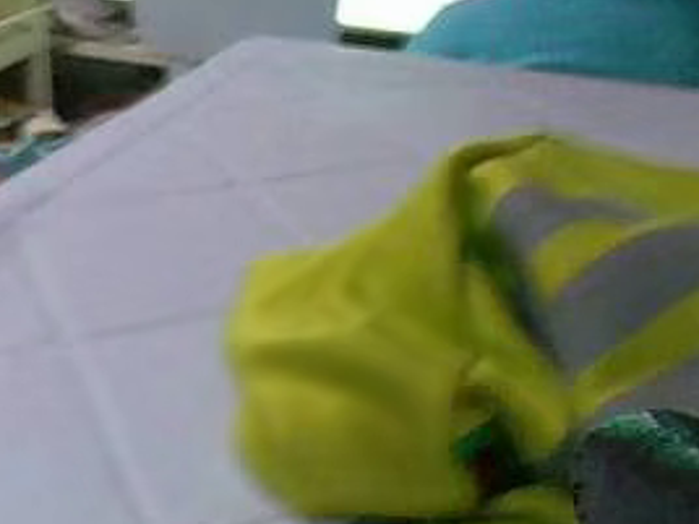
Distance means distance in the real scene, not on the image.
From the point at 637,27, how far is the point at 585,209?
2.547 feet

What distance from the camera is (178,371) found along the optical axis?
12.25 inches

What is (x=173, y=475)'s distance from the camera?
263 mm

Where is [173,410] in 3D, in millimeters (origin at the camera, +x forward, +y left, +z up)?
(291, 49, -42)

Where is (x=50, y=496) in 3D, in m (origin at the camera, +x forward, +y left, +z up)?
(0.248, 0.073, -0.058)

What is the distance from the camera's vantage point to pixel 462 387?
0.24 m

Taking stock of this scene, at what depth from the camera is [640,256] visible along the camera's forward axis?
0.24 metres

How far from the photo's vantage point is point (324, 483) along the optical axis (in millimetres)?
247

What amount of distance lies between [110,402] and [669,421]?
0.705 feet

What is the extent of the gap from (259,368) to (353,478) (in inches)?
1.50

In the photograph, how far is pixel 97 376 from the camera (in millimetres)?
303

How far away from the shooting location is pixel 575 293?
0.804 feet

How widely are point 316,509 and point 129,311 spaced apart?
12.1cm

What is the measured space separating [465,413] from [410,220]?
2.18 inches

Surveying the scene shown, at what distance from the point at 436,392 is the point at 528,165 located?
71 mm

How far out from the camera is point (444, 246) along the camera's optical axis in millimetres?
264

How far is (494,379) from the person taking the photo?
242 millimetres

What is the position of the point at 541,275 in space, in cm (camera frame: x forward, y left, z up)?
(25.2, -4.2, -0.4)
